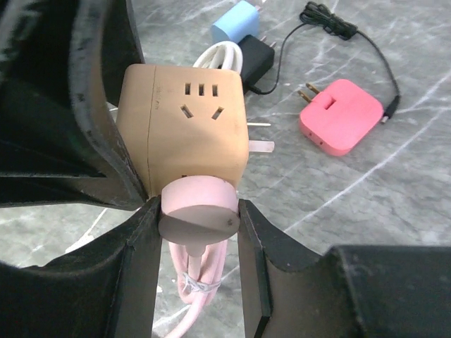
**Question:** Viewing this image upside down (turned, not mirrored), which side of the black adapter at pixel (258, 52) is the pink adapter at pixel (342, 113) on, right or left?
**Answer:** left

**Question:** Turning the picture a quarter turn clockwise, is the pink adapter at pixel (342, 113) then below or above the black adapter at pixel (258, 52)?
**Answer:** below

